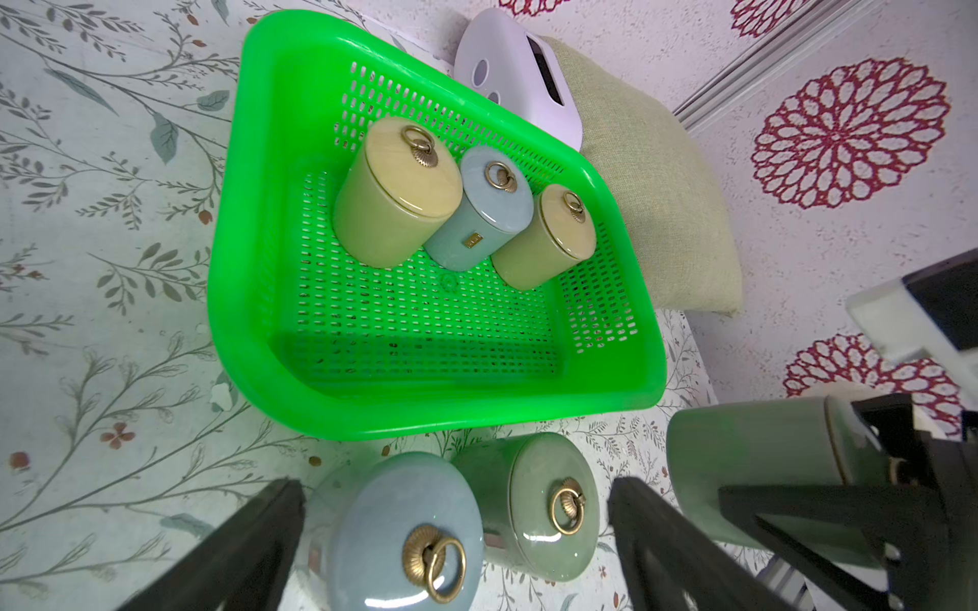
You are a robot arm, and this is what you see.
the depth move for the green basket seen at (x=358, y=351) to reach the blue-grey canister seen at (x=388, y=550), relative to the camera, is closer
Judged by distance to the camera, the blue-grey canister seen at (x=388, y=550) versus the tea canister seen at (x=399, y=196) is closer.
toward the blue-grey lid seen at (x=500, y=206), the camera-relative depth direction for the blue-grey canister seen at (x=388, y=550): farther
Vertical direction in the photo, the blue-grey canister seen at (x=388, y=550) to the blue-grey lid: up.
Looking at the image, the tea canister seen at (x=399, y=196) is positioned relative to the blue-grey canister seen at (x=388, y=550) in this vertical direction: up.
Looking at the image, the green basket seen at (x=358, y=351) is positioned relative to the blue-grey canister seen at (x=388, y=550) in this vertical direction: up.
